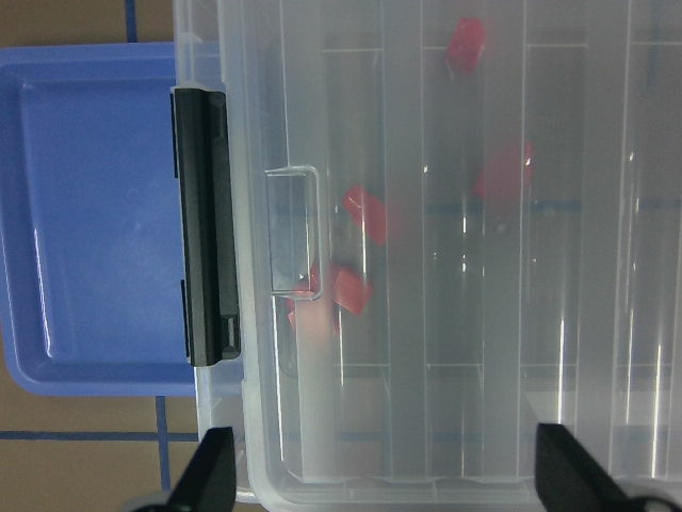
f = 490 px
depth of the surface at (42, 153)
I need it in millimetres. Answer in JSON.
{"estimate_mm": 476}

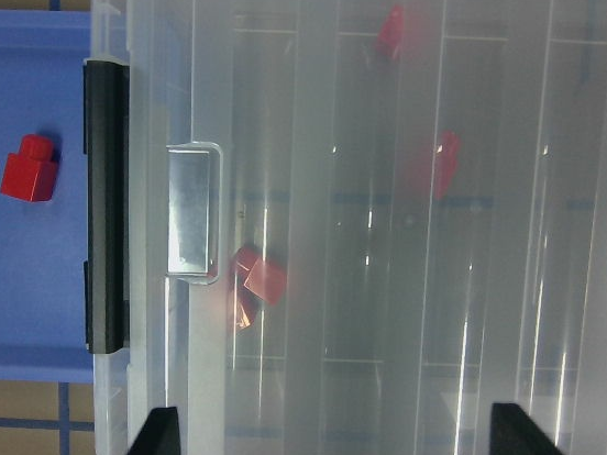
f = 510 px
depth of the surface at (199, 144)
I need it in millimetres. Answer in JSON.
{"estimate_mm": 252}

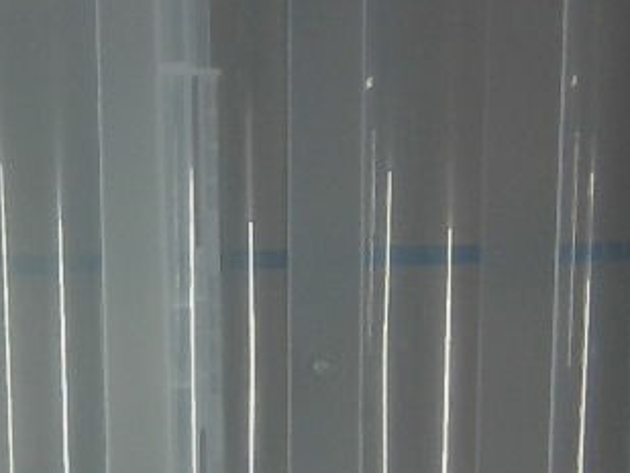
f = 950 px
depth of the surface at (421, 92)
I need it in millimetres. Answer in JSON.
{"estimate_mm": 485}

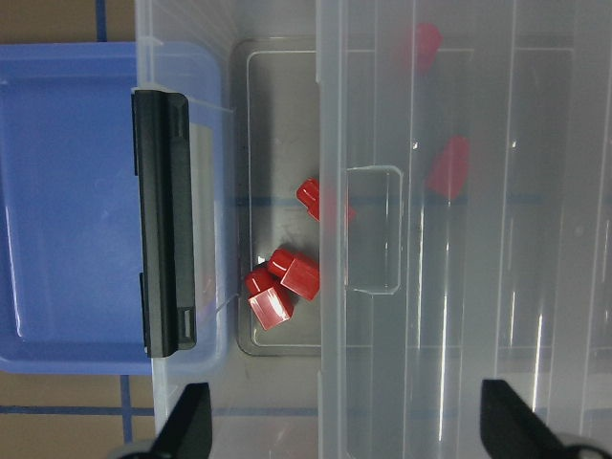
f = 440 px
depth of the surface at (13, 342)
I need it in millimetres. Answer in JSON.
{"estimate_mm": 477}

